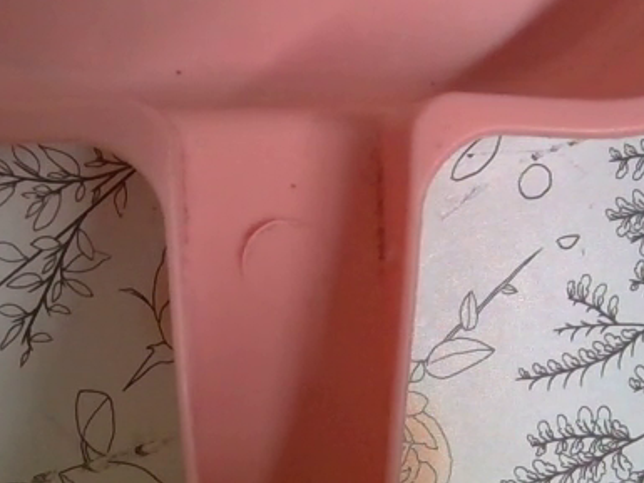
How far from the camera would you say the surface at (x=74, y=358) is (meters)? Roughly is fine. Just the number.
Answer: 0.09
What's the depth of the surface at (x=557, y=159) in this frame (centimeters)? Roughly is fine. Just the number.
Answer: 11
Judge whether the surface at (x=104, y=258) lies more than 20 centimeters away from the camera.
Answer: No.
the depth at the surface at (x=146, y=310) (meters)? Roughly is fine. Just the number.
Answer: 0.10
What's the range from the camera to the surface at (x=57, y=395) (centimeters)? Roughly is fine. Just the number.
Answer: 9
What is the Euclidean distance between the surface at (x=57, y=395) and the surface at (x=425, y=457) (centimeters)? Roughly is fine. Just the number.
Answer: 6
